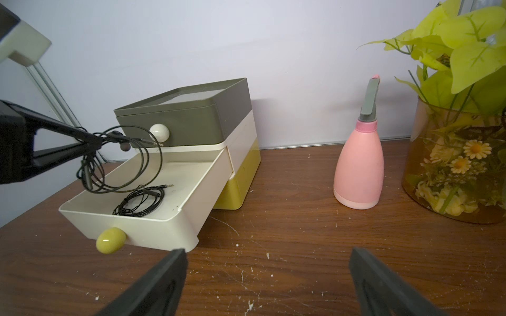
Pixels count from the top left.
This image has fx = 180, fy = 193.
- how far left or right do the fingers have to go to be in line with the open cream drawer at (x=153, y=227)
Give it in inches. Digits only. Positive means left.
= 5.3
- In gripper-forward terms, how far away is the open cream drawer at (x=153, y=227) from the tips in inches? Digits only.
= 3.7
